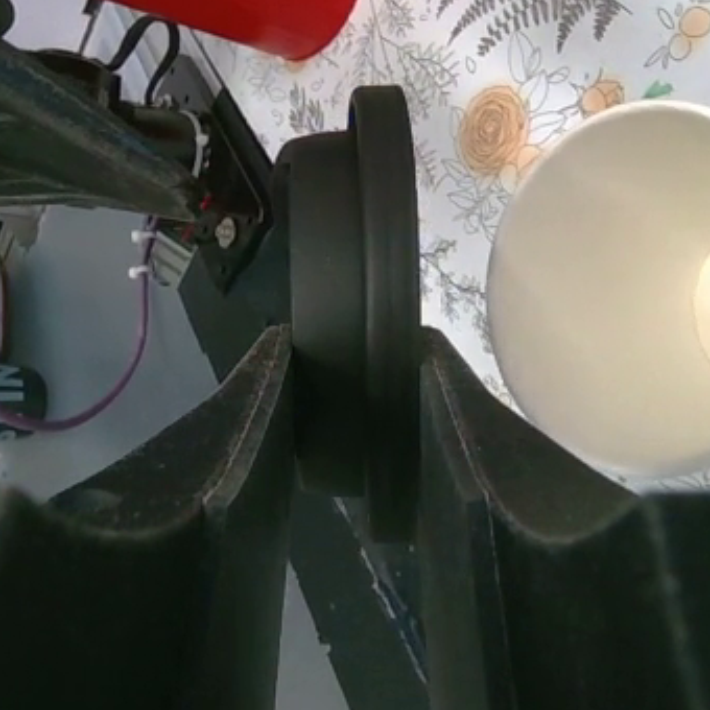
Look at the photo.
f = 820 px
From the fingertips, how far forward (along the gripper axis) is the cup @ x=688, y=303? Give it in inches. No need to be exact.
3 in.
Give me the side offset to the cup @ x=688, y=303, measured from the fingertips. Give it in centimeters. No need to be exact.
Right by 11 cm.
